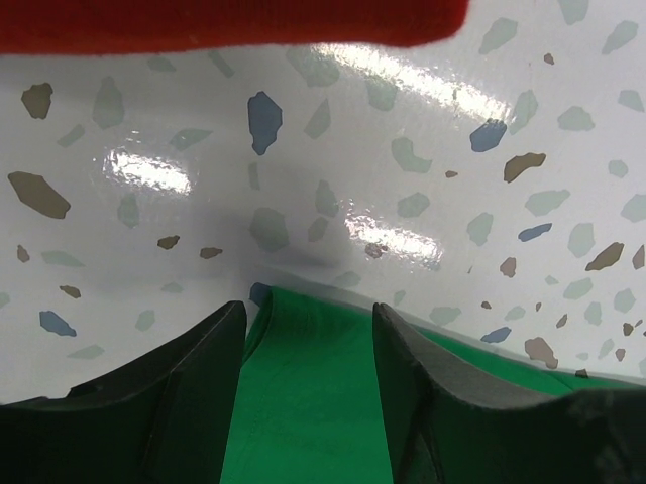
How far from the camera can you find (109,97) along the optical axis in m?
0.131

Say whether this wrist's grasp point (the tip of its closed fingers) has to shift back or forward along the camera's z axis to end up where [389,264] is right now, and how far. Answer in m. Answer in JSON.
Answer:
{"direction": "forward", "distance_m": 0.026}

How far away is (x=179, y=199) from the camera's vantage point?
0.488 feet

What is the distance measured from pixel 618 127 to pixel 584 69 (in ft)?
0.104

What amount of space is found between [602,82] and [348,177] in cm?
10.9

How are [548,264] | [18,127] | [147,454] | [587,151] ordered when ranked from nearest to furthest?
1. [147,454]
2. [18,127]
3. [587,151]
4. [548,264]

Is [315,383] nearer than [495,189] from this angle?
No

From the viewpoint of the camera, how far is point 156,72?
130mm

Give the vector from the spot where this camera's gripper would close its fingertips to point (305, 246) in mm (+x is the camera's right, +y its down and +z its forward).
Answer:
(-2, -24, 16)

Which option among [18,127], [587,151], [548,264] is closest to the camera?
[18,127]

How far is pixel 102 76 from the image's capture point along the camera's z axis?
12.8 centimetres

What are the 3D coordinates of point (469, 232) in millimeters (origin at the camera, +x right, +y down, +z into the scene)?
(62, -6, 174)

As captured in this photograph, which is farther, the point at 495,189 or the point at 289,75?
the point at 495,189

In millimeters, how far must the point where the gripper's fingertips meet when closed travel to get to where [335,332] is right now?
38

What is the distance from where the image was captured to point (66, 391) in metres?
0.175

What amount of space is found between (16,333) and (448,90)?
0.198 meters

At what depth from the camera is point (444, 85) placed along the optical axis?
0.481 ft

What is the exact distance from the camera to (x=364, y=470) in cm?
21.7

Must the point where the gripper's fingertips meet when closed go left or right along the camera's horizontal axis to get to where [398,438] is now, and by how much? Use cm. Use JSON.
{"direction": "right", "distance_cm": 2.6}

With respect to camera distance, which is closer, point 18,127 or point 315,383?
point 18,127

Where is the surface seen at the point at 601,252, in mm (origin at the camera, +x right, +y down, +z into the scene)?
(133, 4, 190)

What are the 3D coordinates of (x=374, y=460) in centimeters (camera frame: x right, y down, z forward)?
(2.5, 11.9, 21.5)

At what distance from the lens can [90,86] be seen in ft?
0.423

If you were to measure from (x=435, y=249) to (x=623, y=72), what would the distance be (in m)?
0.102

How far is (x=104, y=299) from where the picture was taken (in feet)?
0.526

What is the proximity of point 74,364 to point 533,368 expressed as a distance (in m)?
0.228
